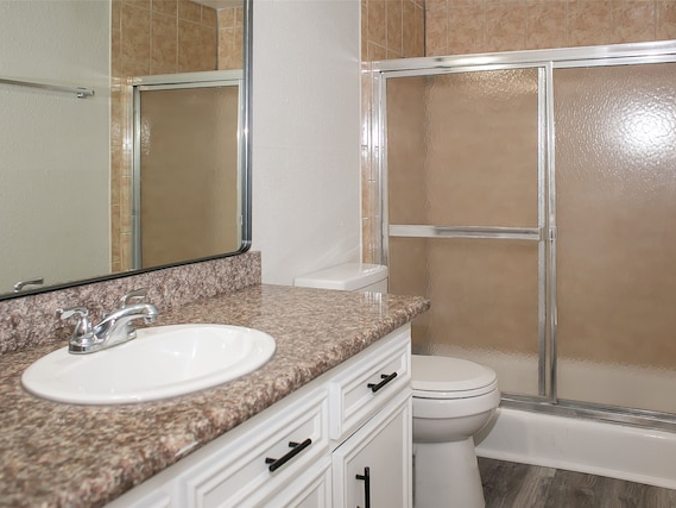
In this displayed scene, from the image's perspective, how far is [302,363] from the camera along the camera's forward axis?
3.64 ft

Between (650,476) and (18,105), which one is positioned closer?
(18,105)

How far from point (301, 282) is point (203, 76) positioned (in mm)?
758

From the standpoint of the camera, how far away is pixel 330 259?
8.31 ft

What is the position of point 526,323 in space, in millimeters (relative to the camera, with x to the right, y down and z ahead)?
(805, 294, 2729)

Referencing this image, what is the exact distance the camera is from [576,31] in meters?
3.34

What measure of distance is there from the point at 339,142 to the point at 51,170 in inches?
57.2

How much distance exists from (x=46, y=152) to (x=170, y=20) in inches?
22.0

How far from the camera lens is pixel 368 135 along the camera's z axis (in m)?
2.84

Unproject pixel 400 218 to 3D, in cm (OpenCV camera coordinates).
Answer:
(28, -16, 288)

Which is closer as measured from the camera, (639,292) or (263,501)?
(263,501)

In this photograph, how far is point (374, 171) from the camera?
286 cm

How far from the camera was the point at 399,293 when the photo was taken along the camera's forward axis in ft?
9.49

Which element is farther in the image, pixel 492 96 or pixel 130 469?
pixel 492 96

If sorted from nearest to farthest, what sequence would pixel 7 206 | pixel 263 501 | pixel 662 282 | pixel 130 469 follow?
pixel 130 469 < pixel 263 501 < pixel 7 206 < pixel 662 282

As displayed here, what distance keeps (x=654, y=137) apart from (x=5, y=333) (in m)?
2.33

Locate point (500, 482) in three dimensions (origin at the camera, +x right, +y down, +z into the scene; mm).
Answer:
(644, 903, 2535)

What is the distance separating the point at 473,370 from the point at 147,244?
1.32 metres

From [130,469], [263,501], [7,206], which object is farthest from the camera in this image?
[7,206]

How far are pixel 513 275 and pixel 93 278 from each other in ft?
6.04

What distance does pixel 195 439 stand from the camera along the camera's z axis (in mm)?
823

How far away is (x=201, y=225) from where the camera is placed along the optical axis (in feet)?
5.83

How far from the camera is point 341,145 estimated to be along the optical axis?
2.62 meters
